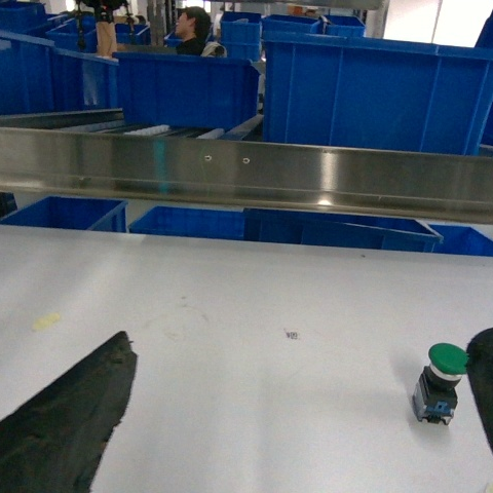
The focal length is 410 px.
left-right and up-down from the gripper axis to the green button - Right: 16cm, down: 19cm.
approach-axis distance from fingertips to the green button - 19cm.
